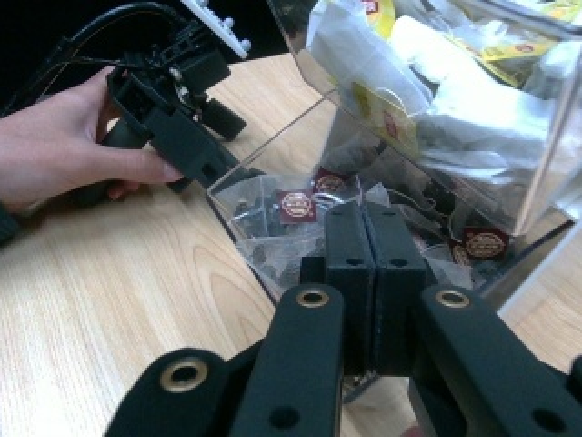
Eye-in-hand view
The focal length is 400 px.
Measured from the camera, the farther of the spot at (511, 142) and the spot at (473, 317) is the spot at (511, 142).
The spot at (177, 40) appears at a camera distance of 0.263 metres.
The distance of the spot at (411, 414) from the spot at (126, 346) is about 0.165 metres.
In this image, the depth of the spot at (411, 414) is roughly 0.209 metres.
